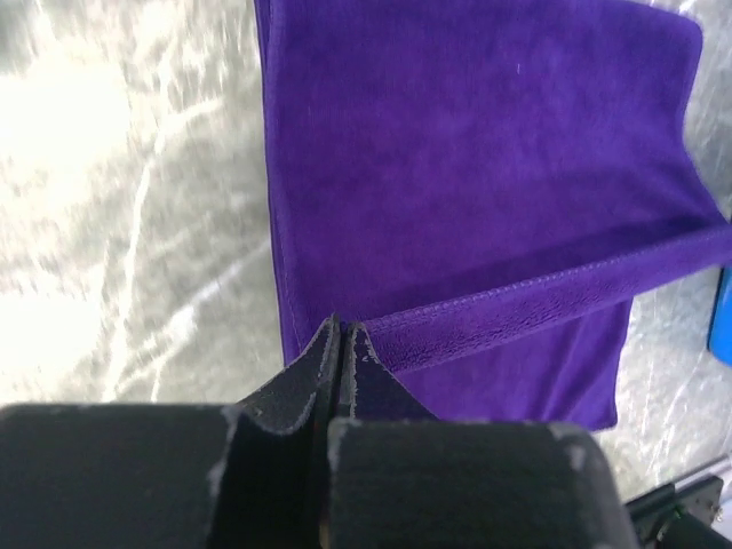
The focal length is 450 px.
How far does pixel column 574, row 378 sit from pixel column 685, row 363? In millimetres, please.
174 mm
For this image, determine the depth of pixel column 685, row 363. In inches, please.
17 in
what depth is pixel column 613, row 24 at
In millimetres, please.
286 mm
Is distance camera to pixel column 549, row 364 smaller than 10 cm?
Nope
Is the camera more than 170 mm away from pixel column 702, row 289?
Yep
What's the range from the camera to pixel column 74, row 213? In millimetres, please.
193 mm
